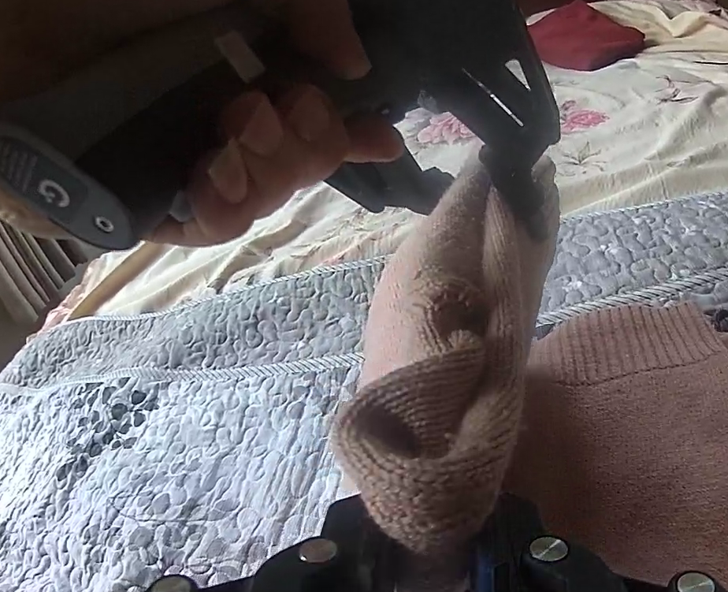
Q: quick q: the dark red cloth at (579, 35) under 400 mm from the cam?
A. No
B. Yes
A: A
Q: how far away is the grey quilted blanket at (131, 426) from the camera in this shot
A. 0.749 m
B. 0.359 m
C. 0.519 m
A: C
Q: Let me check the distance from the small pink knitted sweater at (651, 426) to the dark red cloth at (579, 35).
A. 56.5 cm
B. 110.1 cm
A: B
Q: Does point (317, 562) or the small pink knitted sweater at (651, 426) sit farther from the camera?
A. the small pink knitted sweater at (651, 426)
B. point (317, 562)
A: A
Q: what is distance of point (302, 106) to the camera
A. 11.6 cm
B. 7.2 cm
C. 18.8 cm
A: A
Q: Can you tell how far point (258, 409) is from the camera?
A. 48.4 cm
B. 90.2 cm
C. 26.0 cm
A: A
